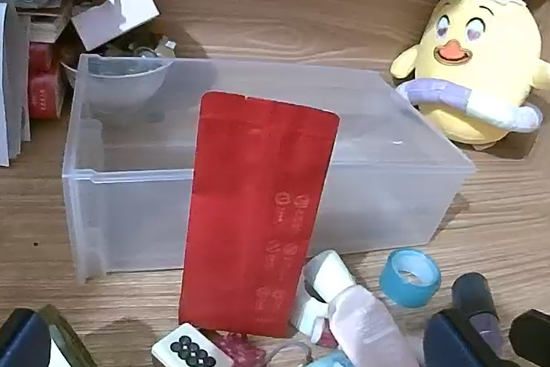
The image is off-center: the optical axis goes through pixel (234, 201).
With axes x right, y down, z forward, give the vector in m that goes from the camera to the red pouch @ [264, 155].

0.011, -0.011, 0.177

